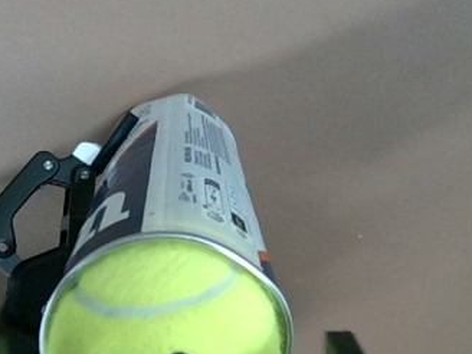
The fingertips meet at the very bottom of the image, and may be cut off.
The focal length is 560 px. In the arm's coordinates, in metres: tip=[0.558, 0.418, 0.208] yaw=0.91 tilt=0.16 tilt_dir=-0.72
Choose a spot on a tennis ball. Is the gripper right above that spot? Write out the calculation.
Tennis ball: pixel (164, 337)
Going straight down, the gripper lands at: (168, 344)
Offset right in the image: about 0.001 m
Offset up in the image: about 0.013 m
Image right, in the arm's axes = (cos(yaw), sin(yaw)) = (cos(0.91), sin(0.91)) = (0.614, 0.790)
Image up, in the arm's axes = (-sin(yaw), cos(yaw)) = (-0.790, 0.614)
Move = offset right * image right + offset up * image up = 0.001 * (0.614, 0.790) + 0.013 * (-0.790, 0.614) = (-0.010, 0.009) m
Target = tip + move = (0.558, 0.418) + (-0.010, 0.009) = (0.548, 0.427) m
Distance to move = sqrt((-0.010)^2 + 0.009^2) = 0.013 m
Lined up (within 0.02 m)? 0.013 < 0.02, so yes
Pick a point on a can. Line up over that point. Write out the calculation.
Can: pixel (174, 182)
Going straight down, the gripper lands at: (168, 344)
Offset right in the image: about 0.001 m
Offset up in the image: about 0.035 m
Image right, in the arm's axes = (cos(yaw), sin(yaw)) = (cos(0.91), sin(0.91)) = (0.614, 0.790)
Image up, in the arm's axes = (-sin(yaw), cos(yaw)) = (-0.790, 0.614)
Move = offset right * image right + offset up * image up = 0.001 * (0.614, 0.790) + 0.035 * (-0.790, 0.614) = (-0.027, 0.022) m
Target = tip + move = (0.558, 0.418) + (-0.027, 0.022) = (0.531, 0.440) m
Distance to move = sqrt((-0.027)^2 + 0.022^2) = 0.035 m
Lined up to begin with (within 0.02 m)? 0.035 >= 0.02, so no
